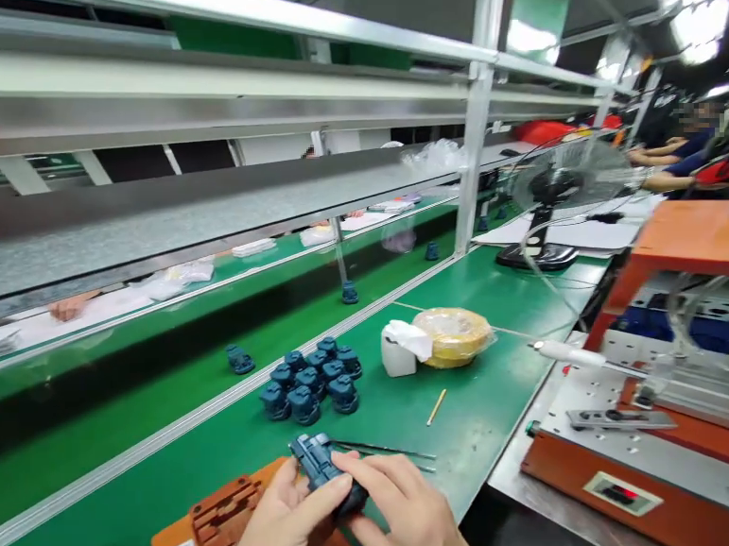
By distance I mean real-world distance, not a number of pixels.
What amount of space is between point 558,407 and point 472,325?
8.31 inches

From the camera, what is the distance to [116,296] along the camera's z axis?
1.080 m

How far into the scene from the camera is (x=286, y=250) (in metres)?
1.554

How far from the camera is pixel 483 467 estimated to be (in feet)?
1.318

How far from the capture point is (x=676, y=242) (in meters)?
0.288

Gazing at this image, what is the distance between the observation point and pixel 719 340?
1306mm

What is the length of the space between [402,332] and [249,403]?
318 millimetres

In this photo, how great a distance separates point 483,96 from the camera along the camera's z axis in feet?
2.917

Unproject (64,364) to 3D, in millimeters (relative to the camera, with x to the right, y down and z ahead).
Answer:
(-1018, 411, 868)

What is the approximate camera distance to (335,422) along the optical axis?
0.471 metres

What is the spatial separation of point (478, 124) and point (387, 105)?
739mm

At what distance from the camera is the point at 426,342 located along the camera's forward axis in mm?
506

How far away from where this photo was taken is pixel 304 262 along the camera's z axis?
136.3 centimetres

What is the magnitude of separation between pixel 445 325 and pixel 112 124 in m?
1.520

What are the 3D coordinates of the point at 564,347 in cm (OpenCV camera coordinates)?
(26.1, 13.3, 41.8)

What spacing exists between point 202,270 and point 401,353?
1.071m

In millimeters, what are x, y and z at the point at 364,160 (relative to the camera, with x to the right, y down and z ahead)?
(-7, -461, 978)
